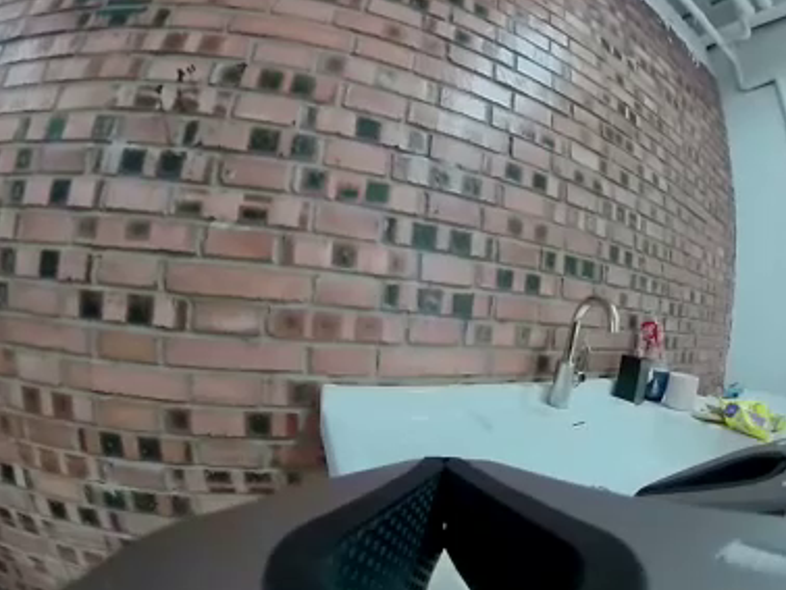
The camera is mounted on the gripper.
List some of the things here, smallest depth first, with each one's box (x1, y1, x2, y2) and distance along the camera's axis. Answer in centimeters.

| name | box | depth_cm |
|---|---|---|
| silver faucet | [547, 295, 620, 409] | 66.0 |
| white mug | [661, 372, 699, 411] | 71.6 |

